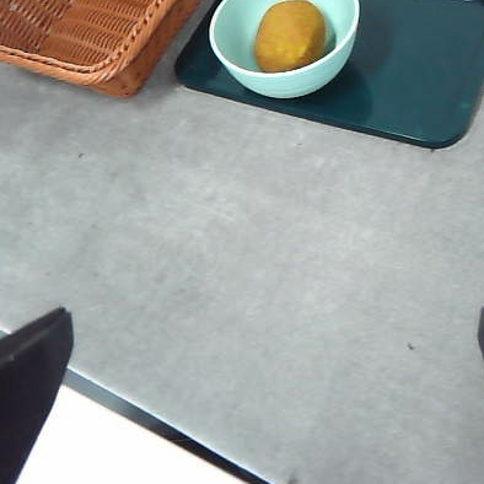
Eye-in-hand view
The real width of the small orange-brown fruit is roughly 2.3 inches.
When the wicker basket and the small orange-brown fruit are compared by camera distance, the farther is the wicker basket.
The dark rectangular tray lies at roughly 18.3 inches from the camera.
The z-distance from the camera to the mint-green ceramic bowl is 18.8 inches.
